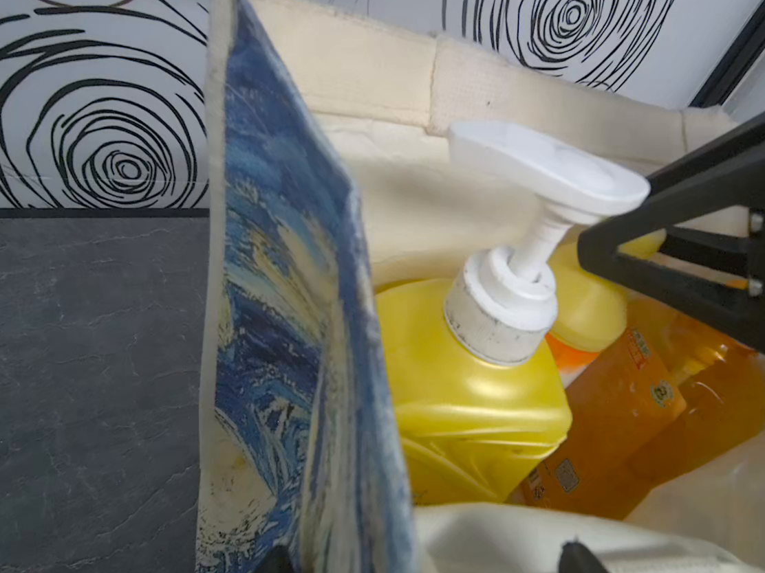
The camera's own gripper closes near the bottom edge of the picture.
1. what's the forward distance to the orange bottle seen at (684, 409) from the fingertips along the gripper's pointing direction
about 13.9 centimetres
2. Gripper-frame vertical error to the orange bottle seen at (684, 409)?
7.8 centimetres down
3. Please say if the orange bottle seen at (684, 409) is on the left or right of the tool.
right
